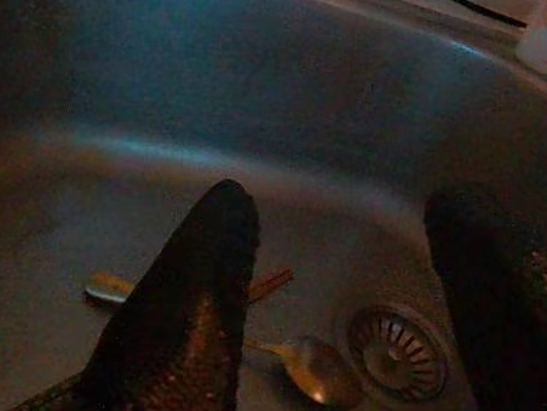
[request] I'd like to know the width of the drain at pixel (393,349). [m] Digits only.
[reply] 0.080
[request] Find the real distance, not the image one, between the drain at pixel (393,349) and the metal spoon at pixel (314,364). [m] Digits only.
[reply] 0.069
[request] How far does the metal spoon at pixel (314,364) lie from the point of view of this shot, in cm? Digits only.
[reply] 32.7
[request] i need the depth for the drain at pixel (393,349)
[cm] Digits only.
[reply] 36.1
